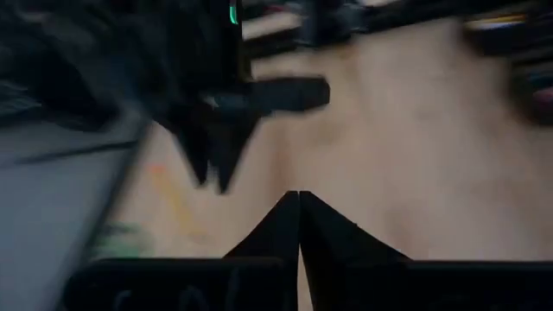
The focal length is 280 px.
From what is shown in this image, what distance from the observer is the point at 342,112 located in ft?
1.420

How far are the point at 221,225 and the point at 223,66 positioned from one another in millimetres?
237

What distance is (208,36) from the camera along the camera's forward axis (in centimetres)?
16.2

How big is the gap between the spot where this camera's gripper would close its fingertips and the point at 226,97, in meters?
0.102

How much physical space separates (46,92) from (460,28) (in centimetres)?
234.6

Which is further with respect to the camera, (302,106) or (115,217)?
(115,217)

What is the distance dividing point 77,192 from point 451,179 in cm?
208.3

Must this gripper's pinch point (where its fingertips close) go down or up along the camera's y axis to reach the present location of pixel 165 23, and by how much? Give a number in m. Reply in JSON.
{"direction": "up", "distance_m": 0.084}

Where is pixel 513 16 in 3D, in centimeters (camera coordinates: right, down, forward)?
(38.4, -23.1, 45.3)

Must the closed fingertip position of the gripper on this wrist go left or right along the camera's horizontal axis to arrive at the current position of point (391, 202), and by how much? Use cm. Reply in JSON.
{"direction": "right", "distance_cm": 12.1}

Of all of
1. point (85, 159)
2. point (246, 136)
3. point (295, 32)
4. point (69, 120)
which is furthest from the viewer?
point (69, 120)

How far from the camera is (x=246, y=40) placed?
0.621 metres

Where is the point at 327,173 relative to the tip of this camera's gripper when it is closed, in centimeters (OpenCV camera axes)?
(5.5, 0.1, 26.0)

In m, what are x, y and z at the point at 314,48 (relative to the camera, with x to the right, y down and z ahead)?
(0.072, -0.221, 0.565)

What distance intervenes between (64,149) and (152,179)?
7.235 feet

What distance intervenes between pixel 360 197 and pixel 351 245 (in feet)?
0.933

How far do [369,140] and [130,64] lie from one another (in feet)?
1.031

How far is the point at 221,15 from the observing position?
0.555ft

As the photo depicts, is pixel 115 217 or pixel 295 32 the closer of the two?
pixel 115 217

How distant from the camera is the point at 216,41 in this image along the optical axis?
0.168m

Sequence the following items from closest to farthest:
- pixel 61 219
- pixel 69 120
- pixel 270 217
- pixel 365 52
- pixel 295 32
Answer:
pixel 270 217 < pixel 365 52 < pixel 295 32 < pixel 61 219 < pixel 69 120

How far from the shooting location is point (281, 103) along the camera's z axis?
0.524 feet

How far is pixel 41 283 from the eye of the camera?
139.7cm

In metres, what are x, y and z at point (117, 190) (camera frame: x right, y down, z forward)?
(-0.259, 0.052, 0.446)

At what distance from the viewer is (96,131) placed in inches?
84.34

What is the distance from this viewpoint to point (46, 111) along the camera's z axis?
6.967ft

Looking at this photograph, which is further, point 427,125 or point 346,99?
point 346,99
